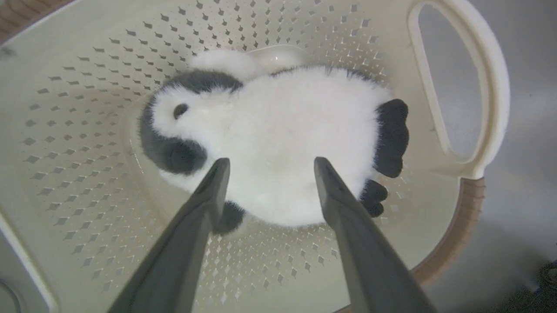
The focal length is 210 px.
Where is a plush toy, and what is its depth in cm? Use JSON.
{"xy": [278, 134], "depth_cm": 14.4}
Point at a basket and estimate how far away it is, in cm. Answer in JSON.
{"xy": [78, 131], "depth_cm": 18.7}
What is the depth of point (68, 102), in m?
0.170
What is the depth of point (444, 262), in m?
0.129
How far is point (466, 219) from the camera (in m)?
0.125
